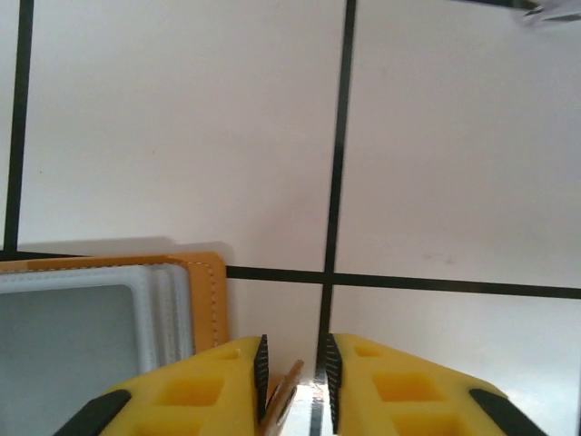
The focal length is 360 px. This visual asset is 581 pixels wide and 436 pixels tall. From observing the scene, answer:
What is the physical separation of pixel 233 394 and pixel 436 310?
0.282 ft

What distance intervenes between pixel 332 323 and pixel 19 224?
10.3 cm

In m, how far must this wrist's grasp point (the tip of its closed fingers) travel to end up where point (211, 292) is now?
0.035

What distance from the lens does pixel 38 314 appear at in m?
0.107

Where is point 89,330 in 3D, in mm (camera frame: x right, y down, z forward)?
(-61, 33, 108)

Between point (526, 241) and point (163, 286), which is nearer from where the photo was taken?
point (163, 286)

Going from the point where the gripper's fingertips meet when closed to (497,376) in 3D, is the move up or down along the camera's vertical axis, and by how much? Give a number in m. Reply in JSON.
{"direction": "down", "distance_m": 0.021}

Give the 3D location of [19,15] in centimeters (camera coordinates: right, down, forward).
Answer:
(-8.2, -6.2, 10.7)

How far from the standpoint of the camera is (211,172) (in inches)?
4.51

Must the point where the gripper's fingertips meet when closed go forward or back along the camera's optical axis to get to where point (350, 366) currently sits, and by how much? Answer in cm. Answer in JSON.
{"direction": "back", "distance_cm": 2.2}

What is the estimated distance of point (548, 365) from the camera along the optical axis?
129 mm

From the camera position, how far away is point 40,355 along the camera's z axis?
0.351ft

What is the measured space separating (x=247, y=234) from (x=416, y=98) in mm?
73

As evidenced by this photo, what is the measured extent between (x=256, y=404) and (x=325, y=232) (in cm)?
5.9

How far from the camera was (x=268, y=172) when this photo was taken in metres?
0.117

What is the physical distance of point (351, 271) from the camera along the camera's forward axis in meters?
0.120

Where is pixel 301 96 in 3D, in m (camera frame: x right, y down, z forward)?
(0.004, -0.041, 0.117)

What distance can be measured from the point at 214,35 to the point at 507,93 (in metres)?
0.102

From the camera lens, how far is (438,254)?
0.124 metres

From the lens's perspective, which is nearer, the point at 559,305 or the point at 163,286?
the point at 163,286

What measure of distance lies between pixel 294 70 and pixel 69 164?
77mm

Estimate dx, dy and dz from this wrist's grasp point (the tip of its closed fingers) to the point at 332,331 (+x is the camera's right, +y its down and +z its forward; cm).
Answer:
(1.2, 0.2, 2.7)

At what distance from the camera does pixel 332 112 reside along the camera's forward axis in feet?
0.388

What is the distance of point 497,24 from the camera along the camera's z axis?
0.405 ft
